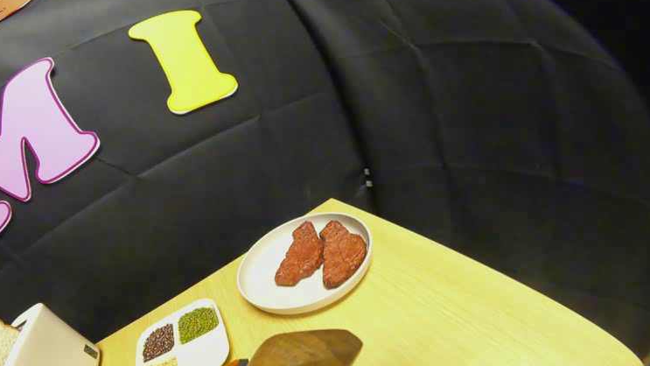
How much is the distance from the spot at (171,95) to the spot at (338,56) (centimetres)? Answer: 44.1
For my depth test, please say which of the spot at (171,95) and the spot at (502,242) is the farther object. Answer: spot at (502,242)
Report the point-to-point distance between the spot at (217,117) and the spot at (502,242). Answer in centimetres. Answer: 78.6
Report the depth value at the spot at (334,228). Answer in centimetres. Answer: 43.3
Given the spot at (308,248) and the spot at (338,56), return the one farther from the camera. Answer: spot at (338,56)
